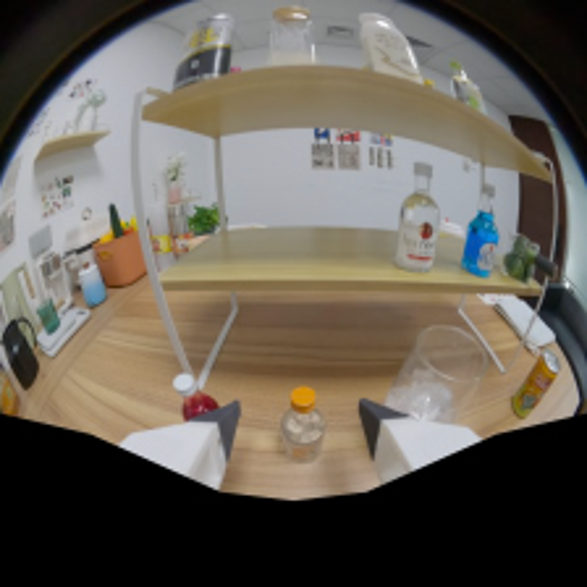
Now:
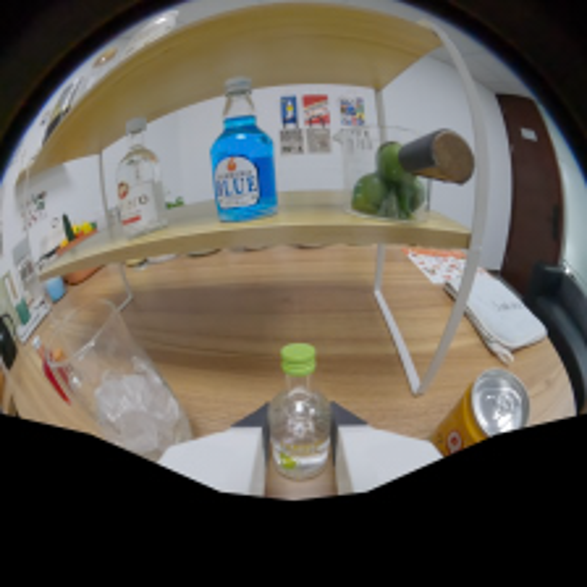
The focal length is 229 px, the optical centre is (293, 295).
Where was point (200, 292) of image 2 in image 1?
[323, 308]
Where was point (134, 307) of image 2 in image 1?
[251, 322]
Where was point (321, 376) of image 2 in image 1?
hidden
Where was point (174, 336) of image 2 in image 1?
[333, 351]
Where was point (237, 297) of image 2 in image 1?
[365, 314]
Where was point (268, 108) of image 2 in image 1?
hidden
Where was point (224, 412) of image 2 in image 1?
hidden
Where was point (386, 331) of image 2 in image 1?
[476, 338]
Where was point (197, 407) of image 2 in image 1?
hidden
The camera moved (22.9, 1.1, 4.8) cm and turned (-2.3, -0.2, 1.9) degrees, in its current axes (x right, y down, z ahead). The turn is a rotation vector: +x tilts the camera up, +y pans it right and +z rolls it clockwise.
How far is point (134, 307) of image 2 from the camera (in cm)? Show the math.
Match in image 1: (251, 322)
Lens distortion: too large to triangulate
Depth ≈ 35.9 cm
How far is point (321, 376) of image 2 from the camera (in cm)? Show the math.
Match in image 1: hidden, so can't triangulate
Depth ≈ 22.1 cm
